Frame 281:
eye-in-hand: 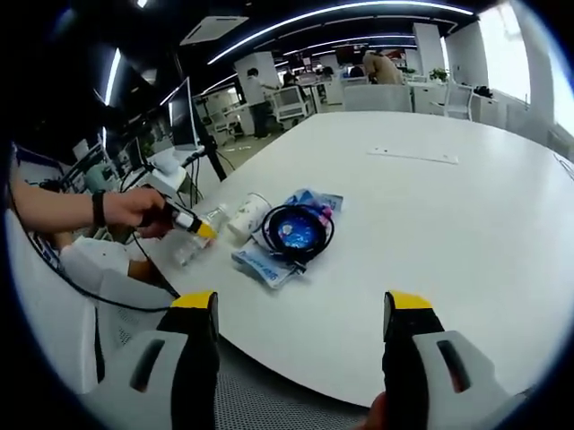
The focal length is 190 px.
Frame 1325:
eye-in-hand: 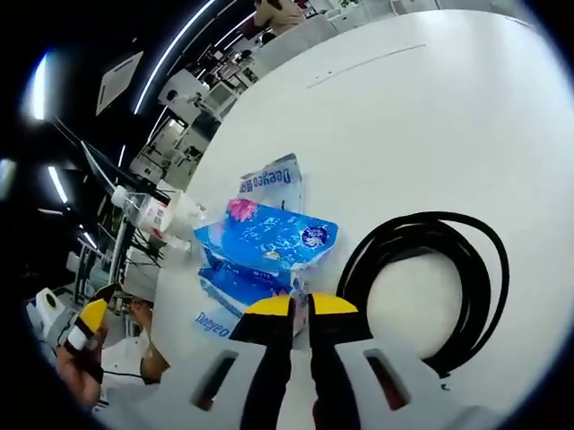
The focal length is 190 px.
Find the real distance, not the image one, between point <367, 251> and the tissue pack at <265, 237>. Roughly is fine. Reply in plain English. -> The distance is about 0.08 m.
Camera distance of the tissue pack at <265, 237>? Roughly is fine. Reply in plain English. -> It's roughly 0.15 m from the lens.
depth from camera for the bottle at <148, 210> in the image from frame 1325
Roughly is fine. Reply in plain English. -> About 0.23 m.
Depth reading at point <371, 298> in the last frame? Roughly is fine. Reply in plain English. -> Around 0.11 m.
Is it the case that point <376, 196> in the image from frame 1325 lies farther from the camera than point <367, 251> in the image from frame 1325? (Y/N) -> Y
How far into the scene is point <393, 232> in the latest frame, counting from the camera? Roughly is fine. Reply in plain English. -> 0.12 m from the camera.
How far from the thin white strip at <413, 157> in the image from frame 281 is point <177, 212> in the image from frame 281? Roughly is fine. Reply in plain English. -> Roughly 0.61 m.
